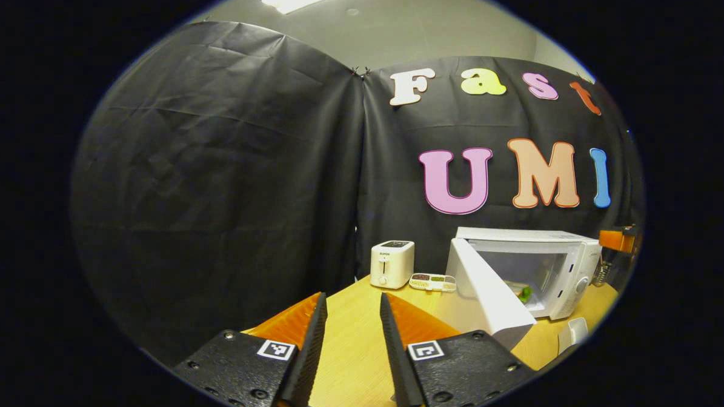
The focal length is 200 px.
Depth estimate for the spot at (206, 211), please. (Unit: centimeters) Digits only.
40.3

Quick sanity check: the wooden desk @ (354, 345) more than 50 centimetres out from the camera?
No

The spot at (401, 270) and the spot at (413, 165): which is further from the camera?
spot at (413, 165)

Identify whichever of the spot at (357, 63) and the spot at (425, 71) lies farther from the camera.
spot at (357, 63)

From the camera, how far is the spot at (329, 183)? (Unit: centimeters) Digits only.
78.8

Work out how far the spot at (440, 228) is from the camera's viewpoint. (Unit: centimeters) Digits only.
75.1

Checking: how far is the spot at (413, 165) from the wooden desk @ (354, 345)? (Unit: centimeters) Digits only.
78.3

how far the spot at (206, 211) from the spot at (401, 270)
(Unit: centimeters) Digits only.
64.1

